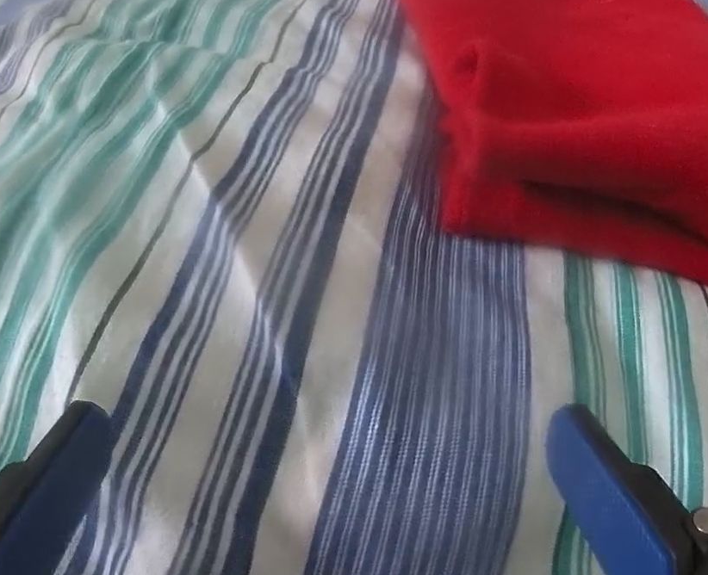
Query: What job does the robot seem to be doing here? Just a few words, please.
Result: handling a cloth item
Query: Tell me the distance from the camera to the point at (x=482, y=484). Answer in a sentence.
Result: I'd estimate 133 millimeters.
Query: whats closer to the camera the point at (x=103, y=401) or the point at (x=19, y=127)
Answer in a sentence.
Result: That's the point at (x=103, y=401).
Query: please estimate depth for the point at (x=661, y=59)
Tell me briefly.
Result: About 213 millimeters from the camera.
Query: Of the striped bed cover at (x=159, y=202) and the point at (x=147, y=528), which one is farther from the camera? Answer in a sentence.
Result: I'd go with the striped bed cover at (x=159, y=202).
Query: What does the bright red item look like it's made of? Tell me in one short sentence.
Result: It looks like a soft, fleecy fabric.
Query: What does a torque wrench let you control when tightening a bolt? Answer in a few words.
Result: how much twisting force is applied
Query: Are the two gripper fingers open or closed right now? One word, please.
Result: Open
